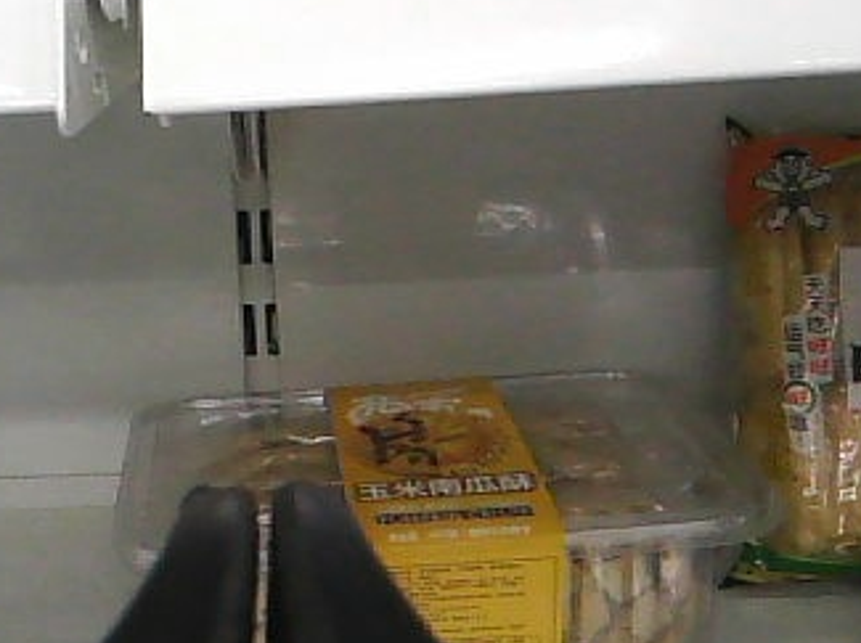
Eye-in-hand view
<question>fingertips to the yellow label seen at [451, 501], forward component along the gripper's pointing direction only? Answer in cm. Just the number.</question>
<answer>30.3</answer>
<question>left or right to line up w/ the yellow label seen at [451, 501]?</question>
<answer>right</answer>
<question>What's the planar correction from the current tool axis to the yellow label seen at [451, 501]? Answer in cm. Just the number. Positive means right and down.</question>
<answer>(7.1, 18.0)</answer>
